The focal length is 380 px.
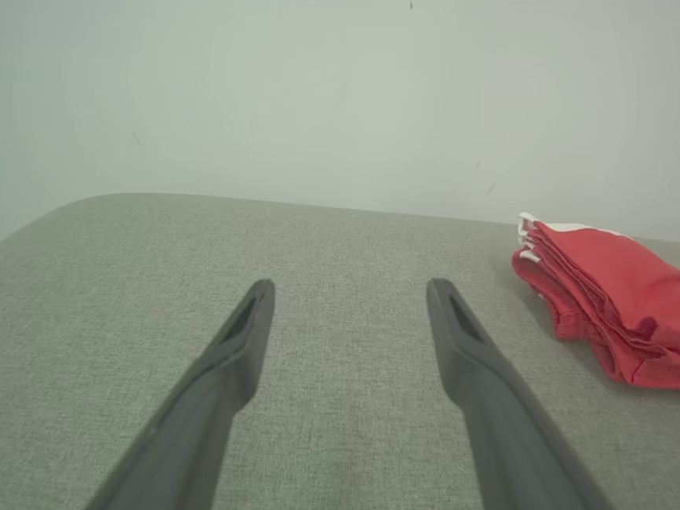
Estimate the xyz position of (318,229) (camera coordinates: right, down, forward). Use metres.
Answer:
(-0.022, -0.027, 0.412)

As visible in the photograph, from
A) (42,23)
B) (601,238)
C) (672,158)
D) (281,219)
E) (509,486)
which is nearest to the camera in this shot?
(509,486)

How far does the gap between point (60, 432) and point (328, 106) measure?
54.4 cm

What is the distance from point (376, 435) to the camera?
20.2 centimetres

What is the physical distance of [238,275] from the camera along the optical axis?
0.32 m

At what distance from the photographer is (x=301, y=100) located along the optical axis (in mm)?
604

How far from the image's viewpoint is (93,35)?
564 millimetres

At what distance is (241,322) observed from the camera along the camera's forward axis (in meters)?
0.09

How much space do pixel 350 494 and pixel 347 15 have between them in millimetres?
594

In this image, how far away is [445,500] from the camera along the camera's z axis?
17.7 cm

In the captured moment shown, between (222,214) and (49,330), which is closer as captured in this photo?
(49,330)

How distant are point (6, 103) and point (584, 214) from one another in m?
0.99

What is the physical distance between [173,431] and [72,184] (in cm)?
75.4

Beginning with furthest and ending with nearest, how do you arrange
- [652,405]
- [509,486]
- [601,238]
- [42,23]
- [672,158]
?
[672,158] > [42,23] > [601,238] > [652,405] > [509,486]

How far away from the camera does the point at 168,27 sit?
0.56 m

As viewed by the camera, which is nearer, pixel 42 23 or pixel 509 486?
pixel 509 486

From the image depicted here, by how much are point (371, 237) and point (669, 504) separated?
11.88 inches

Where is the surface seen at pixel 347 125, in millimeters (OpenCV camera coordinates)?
(12, -206, 621)

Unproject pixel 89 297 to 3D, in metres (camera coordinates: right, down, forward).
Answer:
(-0.189, 0.032, 0.285)

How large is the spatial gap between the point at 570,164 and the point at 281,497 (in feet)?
2.25

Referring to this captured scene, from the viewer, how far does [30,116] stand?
24.06 inches

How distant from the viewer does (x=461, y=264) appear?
0.36m
